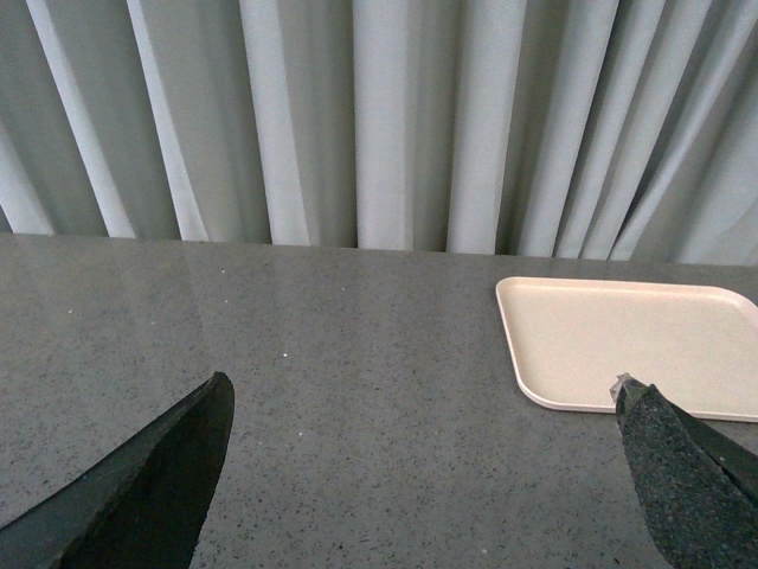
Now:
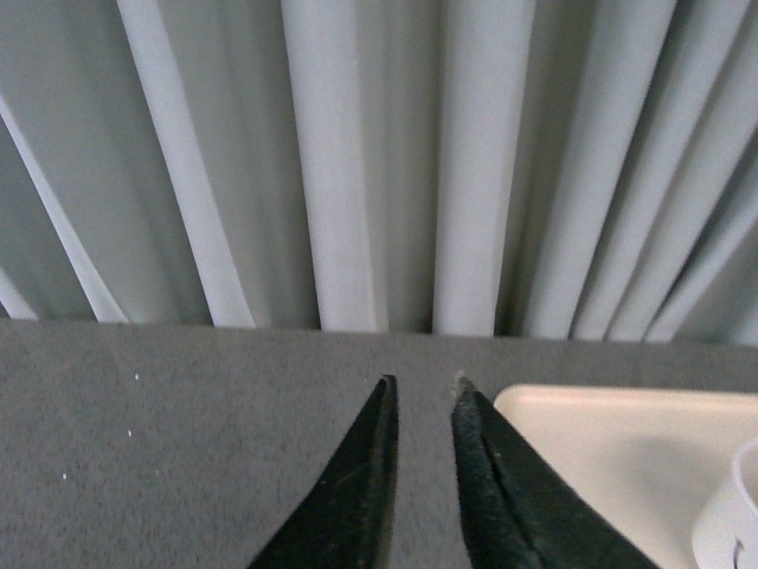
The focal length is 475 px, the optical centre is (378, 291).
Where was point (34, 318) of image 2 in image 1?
[133, 236]
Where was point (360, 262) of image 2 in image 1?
[396, 187]
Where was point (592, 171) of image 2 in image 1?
[568, 115]
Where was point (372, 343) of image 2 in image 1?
[401, 256]
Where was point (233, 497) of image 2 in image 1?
[312, 334]
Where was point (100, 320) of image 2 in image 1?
[184, 239]
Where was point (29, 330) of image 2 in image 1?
[131, 244]
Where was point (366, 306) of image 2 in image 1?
[398, 225]
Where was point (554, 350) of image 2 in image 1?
[542, 262]
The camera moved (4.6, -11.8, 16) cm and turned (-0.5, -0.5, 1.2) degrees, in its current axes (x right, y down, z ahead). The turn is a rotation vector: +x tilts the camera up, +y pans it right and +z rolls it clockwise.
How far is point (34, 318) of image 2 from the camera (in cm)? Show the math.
Same point in image 1: (133, 236)
Lens distortion: small
Without the rotation = (133, 236) rotated by (0.5, 0.5, -1.2) degrees = (137, 237)
Parallax in x = 137 − 34 = 103 px
Pixels from centre = 137 − 378 = -241 px
Depth = (focal length × move right − pixels from centre × move ahead) / parallax = (475 × 4.6 − (-241) × 16) / 103 = (2185 − (-3856)) / 103 = 6041 / 103 = 58.7 cm
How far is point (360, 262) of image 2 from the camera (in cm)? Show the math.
Same point in image 1: (396, 187)
Lens distortion: small
Without the rotation = (396, 187) rotated by (0.5, 0.5, -1.2) degrees = (398, 182)
Parallax in y = 182 − 262 = -80 px
Pixels from centre = 182 − 291 = -109 px
Depth = (focal length × move down − pixels from centre × move ahead) / parallax = (475 × (-11.8) − (-109) × 16) / (-80) = (-5605 − (-1744)) / (-80) = -3861 / (-80) = 48.3 cm
